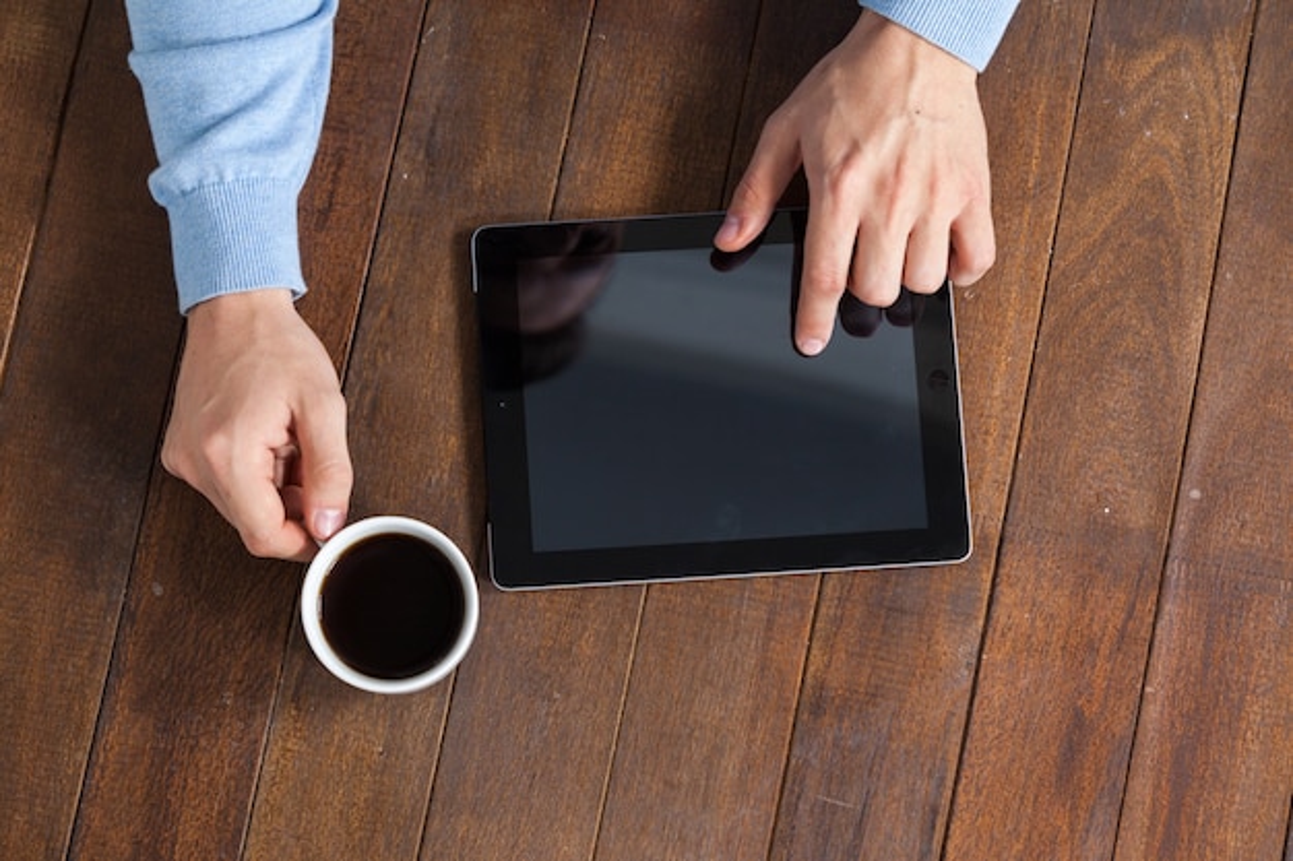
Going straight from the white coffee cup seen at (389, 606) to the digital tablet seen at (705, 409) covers 18.2 centimeters.
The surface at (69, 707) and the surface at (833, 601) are 38.8 centimeters apart.
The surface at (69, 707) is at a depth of 96.1 centimeters.
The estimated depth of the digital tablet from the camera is 95.0 centimeters.
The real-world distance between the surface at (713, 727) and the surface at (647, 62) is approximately 34.3 centimeters.
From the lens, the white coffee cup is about 92.3 centimeters away.
